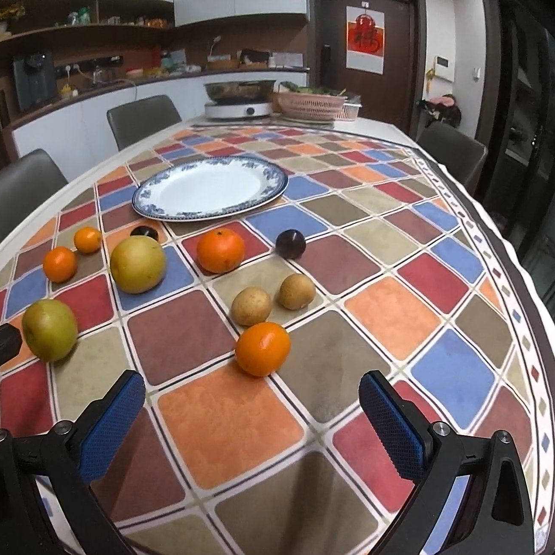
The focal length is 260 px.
> Sweeping the green-yellow fruit near (137,259) closer to the small orange near (263,347): fingers go on which side of the green-yellow fruit near (137,259), right or left, in the camera view?
Left.
> Scanning upward from the bottom edge of the image, which of the small orange near (263,347) or the green-yellow fruit near (137,259) do you hit last?
The green-yellow fruit.
> To guard the small orange near (263,347) against a sideways collision with the green-yellow fruit near (137,259), on which side of the small orange near (263,347) should a bumper go, right or left?
Left.
> If the image were displayed upside down on a monitor, which of the green-yellow fruit near (137,259) or the small orange near (263,347) would a viewer see further down the screen?
The green-yellow fruit.
